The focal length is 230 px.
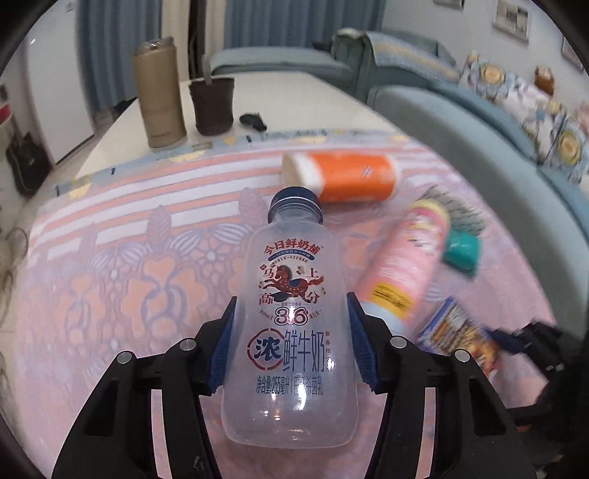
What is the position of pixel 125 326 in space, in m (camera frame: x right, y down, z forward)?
(-0.143, 0.070, 0.143)

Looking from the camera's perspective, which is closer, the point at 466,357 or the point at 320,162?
the point at 466,357

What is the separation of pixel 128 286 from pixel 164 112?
267mm

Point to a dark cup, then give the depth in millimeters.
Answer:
[213,107], 306 millimeters

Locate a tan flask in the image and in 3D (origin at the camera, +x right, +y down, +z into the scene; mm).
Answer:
(158, 96), at (-203, -220, 239)

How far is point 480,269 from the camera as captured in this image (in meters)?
0.211

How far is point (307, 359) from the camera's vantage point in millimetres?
81

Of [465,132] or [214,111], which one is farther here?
[465,132]

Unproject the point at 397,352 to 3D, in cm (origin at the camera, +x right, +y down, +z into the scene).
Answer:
(3.7, 3.9, 6.9)

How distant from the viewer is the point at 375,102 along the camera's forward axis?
2.796 feet

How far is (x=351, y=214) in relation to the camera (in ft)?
0.793

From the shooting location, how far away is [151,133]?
28.5 centimetres

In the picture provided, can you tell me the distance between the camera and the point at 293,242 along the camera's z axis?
11.3cm

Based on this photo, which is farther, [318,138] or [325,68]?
[325,68]

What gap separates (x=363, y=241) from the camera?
220 mm

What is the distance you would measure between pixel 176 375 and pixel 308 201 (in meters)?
0.126

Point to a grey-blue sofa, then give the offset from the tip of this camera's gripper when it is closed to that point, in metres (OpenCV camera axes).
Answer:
(478, 147), offset (0.572, -0.336, 0.353)

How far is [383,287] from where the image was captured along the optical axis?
13.7 cm

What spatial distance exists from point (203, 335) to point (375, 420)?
13.8cm

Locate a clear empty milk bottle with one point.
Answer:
(294, 258)

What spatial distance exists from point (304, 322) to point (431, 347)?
4.41 inches
